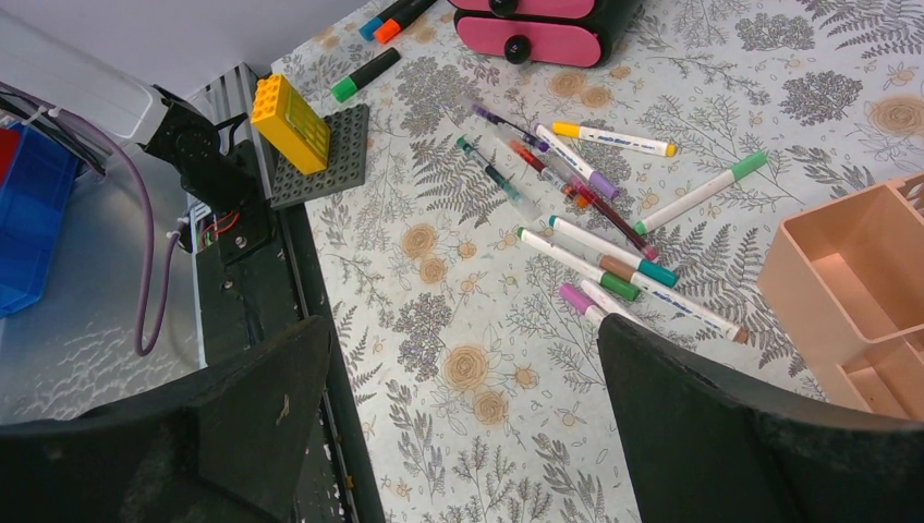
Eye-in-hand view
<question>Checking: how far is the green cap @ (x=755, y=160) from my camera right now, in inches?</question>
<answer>15.5</answer>
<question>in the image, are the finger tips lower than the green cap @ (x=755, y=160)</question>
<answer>Yes</answer>
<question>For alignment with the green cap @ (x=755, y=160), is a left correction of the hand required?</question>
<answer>No</answer>
